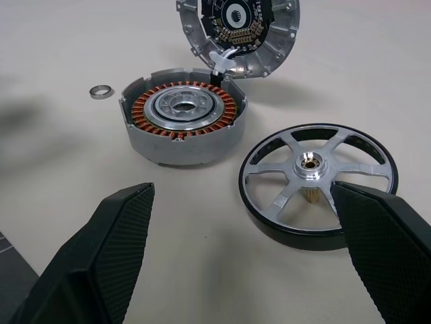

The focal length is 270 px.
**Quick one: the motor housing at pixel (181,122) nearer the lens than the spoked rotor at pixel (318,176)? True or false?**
False

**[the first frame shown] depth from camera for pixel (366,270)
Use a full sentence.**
The z-distance from the camera to pixel (366,270) is 3.1 inches.

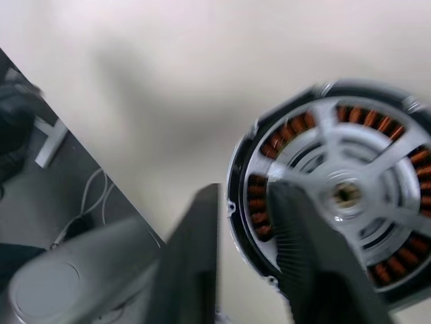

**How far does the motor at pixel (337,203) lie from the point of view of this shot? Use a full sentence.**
Seen from the camera, the motor at pixel (337,203) lies at a depth of 3.8 inches.

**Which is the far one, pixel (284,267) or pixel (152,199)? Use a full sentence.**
When pixel (284,267) and pixel (152,199) are compared by camera distance, the farther is pixel (152,199).

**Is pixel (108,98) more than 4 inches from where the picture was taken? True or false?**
True

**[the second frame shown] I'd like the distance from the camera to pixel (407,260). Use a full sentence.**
The distance from the camera to pixel (407,260) comes out to 3.5 inches.

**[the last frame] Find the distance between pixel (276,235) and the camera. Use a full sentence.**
The range from the camera to pixel (276,235) is 3.2 inches.

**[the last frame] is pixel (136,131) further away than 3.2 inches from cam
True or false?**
True

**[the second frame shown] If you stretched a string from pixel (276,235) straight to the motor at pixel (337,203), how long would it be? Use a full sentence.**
The distance of pixel (276,235) from the motor at pixel (337,203) is about 1.1 inches.

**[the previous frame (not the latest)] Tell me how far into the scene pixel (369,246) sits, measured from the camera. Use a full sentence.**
Pixel (369,246) has a depth from the camera of 3.1 inches.

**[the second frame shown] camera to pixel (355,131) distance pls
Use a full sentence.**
The distance from the camera to pixel (355,131) is 3.7 inches.

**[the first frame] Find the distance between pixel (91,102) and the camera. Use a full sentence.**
The depth of pixel (91,102) is 9.6 inches.

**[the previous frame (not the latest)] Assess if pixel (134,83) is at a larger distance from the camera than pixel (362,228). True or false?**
True

